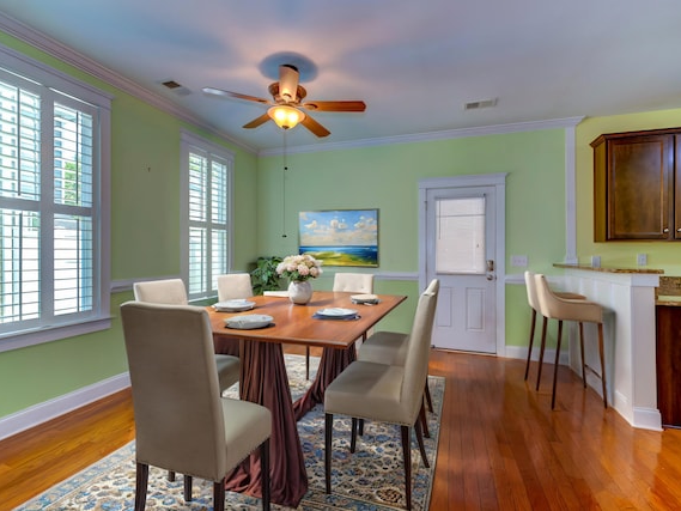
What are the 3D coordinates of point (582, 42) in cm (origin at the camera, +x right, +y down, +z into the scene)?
(167, -148, 251)

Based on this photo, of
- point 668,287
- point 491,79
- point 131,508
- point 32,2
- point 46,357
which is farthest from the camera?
point 668,287

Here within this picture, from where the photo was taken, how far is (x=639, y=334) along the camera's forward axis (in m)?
2.59

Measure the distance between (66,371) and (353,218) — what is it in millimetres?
3399

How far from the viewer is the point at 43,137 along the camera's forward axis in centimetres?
247

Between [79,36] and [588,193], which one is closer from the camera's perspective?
[79,36]

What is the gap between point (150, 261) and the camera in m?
3.39

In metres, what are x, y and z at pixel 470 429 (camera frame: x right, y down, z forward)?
(0.90, 1.20, 2.49)

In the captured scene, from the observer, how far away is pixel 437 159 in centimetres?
448

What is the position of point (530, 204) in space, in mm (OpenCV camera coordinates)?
(2189, -594, 4156)

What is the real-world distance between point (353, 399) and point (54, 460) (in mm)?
1818

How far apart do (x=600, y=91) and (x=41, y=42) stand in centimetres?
453

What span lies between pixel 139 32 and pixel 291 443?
277cm

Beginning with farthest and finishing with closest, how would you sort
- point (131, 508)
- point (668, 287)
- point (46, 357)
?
1. point (668, 287)
2. point (46, 357)
3. point (131, 508)

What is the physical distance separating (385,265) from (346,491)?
10.2 ft

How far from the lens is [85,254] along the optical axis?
2.82m

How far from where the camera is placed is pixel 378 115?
3.85m

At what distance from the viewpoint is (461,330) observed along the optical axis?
4.37 m

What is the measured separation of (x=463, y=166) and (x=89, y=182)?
3.88 m

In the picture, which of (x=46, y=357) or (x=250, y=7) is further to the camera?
(x=46, y=357)

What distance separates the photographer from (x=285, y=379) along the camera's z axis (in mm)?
1838

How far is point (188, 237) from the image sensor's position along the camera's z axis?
3873 mm

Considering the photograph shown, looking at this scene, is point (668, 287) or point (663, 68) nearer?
point (663, 68)
